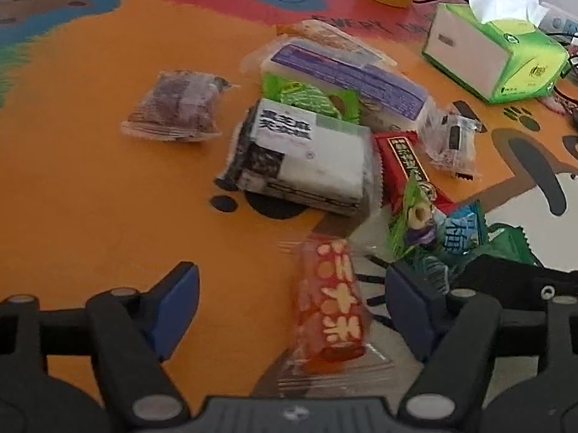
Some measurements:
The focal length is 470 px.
The orange-and-white snack packet width, in centimeters? Digits only. 2.6
What's the distance from my viewpoint to the orange-and-white snack packet, in centimeters? Digits only. 15.4
Between the green tissue box and the colourful table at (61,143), which is at greater depth? green tissue box
How far is it from the orange-and-white snack packet at (334,313) over to the colourful table, in centimeters? Digits only. 16.4
